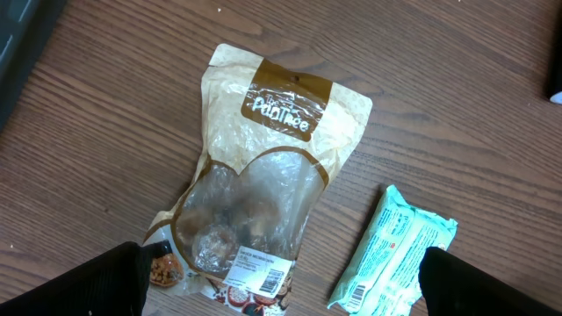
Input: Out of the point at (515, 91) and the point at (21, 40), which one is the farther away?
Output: The point at (515, 91).
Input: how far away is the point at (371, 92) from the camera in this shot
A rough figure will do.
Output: Roughly 0.28 meters.
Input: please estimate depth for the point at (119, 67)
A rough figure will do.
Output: Roughly 0.26 meters.
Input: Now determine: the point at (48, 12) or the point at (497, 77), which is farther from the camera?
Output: The point at (497, 77).
